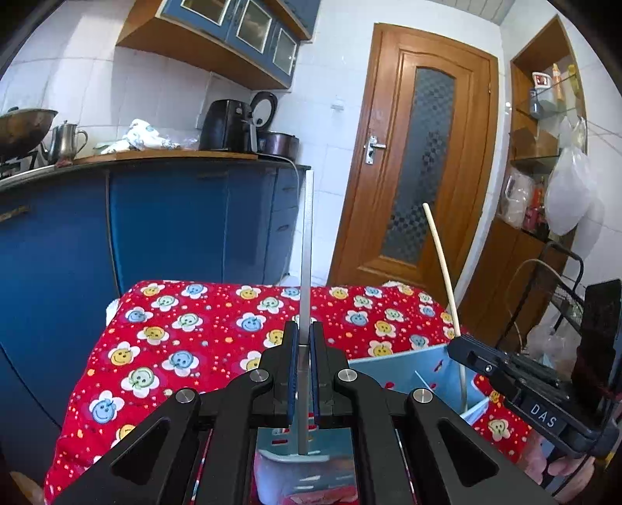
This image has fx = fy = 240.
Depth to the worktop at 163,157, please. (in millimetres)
467 mm
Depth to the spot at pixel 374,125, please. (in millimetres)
1211 mm
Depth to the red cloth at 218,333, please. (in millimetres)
278 mm
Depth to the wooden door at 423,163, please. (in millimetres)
1208 mm
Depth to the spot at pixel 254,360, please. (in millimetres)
252 mm
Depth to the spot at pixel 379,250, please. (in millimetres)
1472 mm
